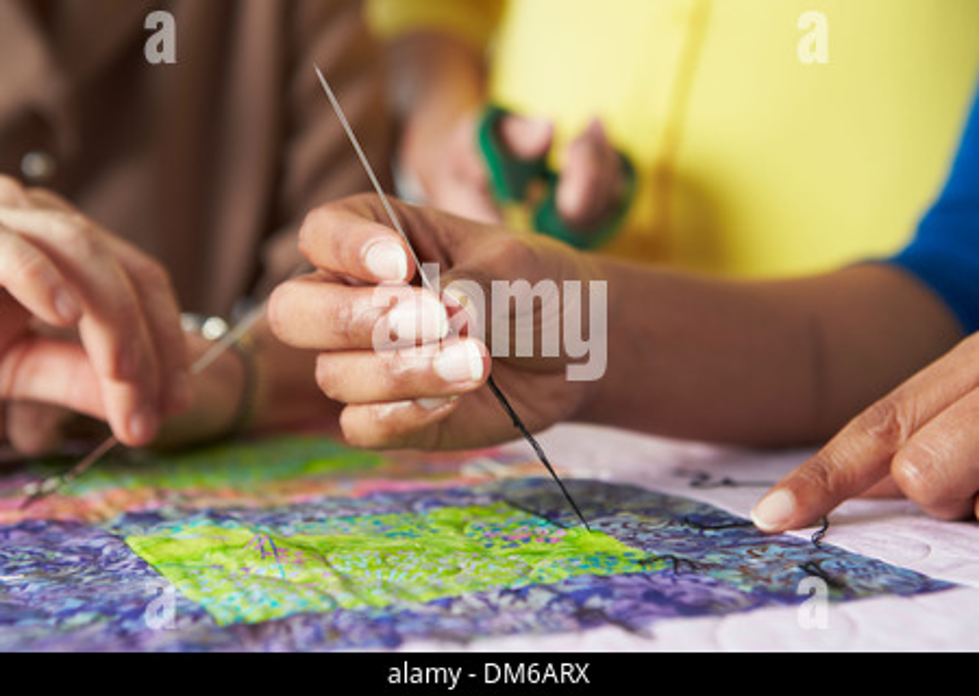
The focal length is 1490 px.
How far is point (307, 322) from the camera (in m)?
0.414
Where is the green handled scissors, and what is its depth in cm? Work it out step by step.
Pixel: (540, 175)
Edges: (477, 135), (616, 233)
Size in the image = √((616 − 477)² + (233 − 135)²) = 170 px
Physical size ≈ 7.0 cm
Depth = focal length × physical size ÷ size in the image = 1490 × 7.0 ÷ 170 = 61.4 cm
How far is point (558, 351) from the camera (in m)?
0.440
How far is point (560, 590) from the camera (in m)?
0.367
